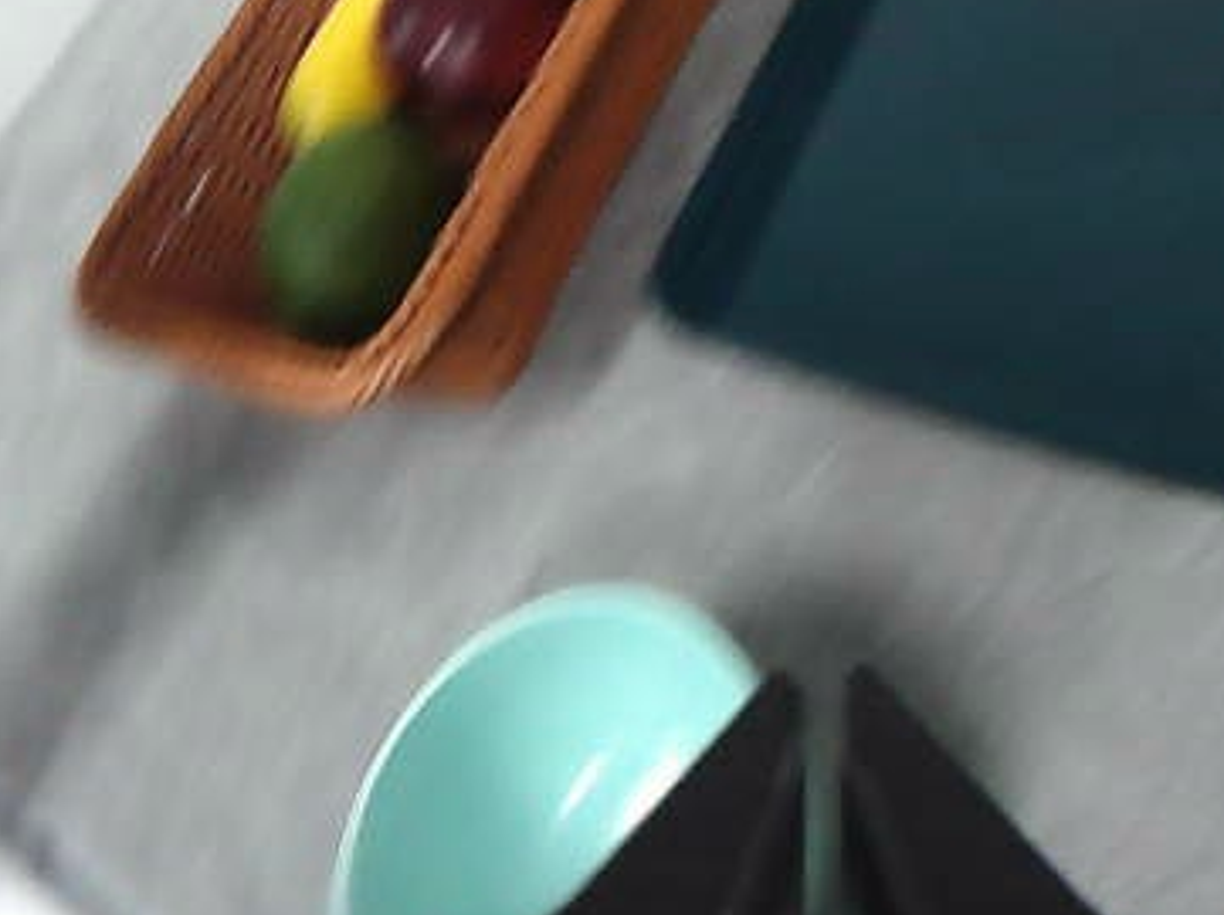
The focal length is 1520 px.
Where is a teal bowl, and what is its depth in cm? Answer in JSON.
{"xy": [571, 713], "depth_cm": 39.0}
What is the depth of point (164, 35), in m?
0.749
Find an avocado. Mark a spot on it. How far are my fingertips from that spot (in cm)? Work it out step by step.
Where the fingertips would meet: pixel (825, 721), depth ≈ 12.3 cm
Avocado: pixel (361, 205), depth ≈ 48.2 cm
Ahead = object depth - fingertip depth = 48.2 - 12.3 = 35.9 cm
Right of the fingertips ≈ -14.4 cm
Down from the fingertips ≈ -7.7 cm
Straight-line distance = √(ahead² + right² + down²) = √(35.9² + (-14.4)² + (-7.7)²) = 39.4 cm
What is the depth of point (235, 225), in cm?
57.5
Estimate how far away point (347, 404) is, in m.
0.443
